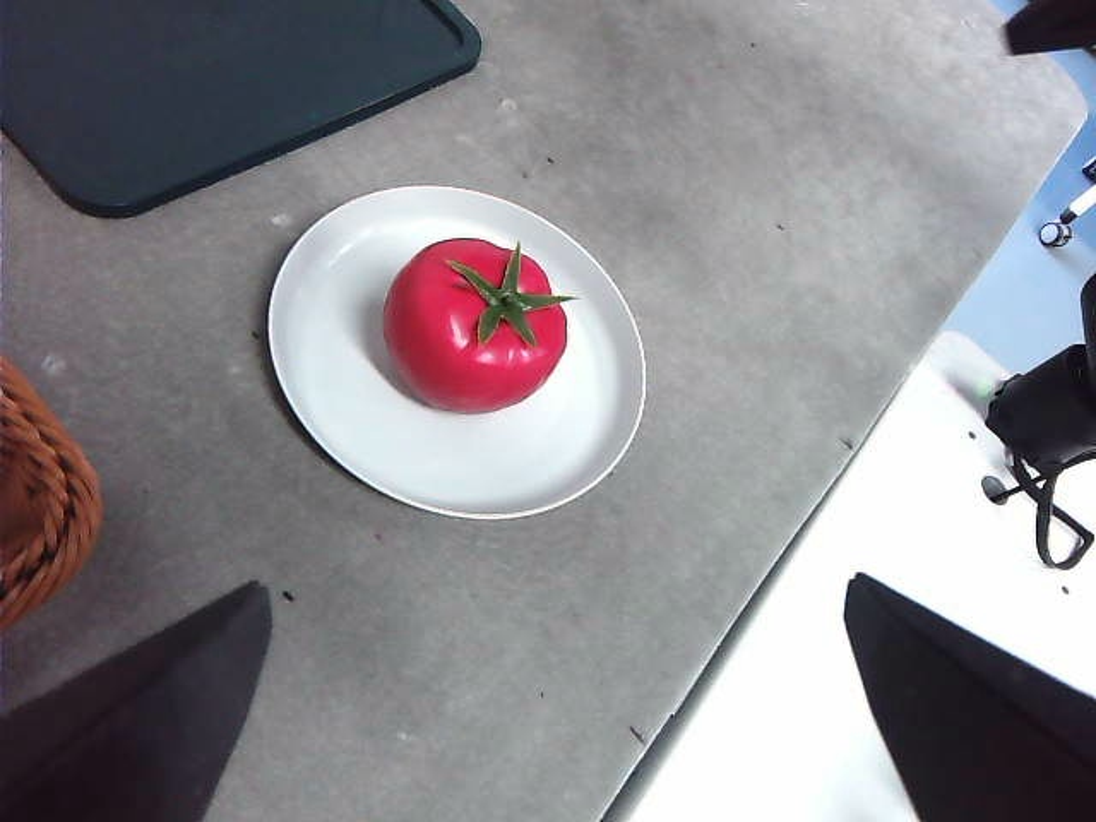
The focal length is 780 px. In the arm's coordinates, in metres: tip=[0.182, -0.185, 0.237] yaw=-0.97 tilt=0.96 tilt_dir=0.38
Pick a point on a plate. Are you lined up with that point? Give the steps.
Plate: pixel (583, 411)
Spot straight below the gripper: (396, 785)
Offset right in the image ≈ 0.075 m
Offset up in the image ≈ 0.177 m
Image right, in the arm's axes = (cos(yaw), sin(yaw)) = (cos(-0.97), sin(-0.97)) = (0.565, -0.825)
Image up, in the arm's axes = (-sin(yaw), cos(yaw)) = (0.825, 0.565)
Move = offset right × image right + offset up × image up = 0.075 × (0.565, -0.825) + 0.177 × (0.825, 0.565) = (0.188, 0.038) m
Goal = tip + move = (0.182, -0.185) + (0.188, 0.038) = (0.370, -0.147) m
Distance to move = √(0.188² + 0.038²) = 0.192 m
Lined up (within 0.02 m)? 0.192 ≥ 0.02, so no
